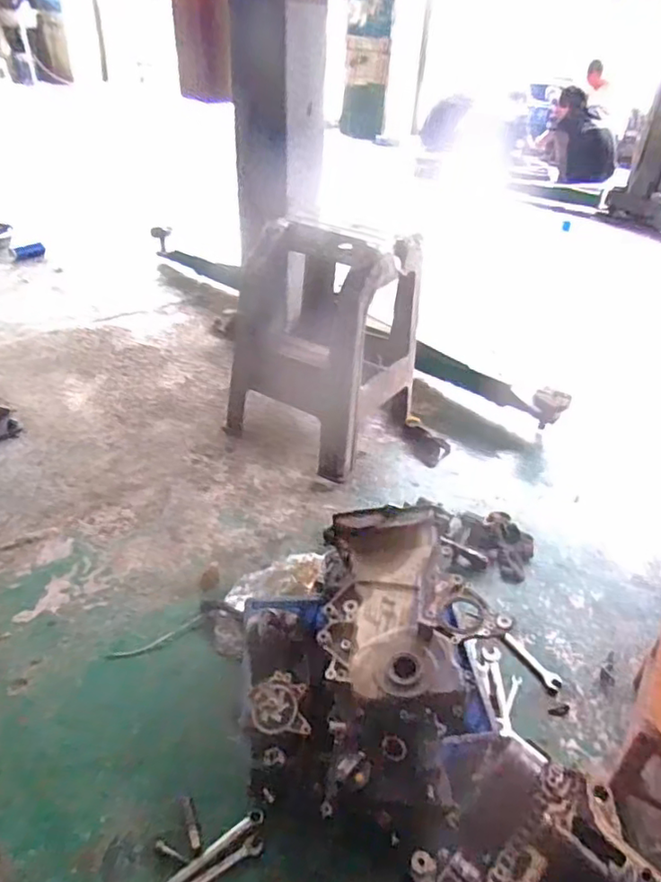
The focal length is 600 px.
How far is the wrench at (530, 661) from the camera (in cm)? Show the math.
Edges: (506, 632), (559, 691)
Real size across the view ≈ 17.2 cm
Apparent size = √((559 - 506)² + (691 - 632)²) = 79 px
Distance = focal length × real size / apparent size = 600 × 17.2 / 79 = 130.6 cm
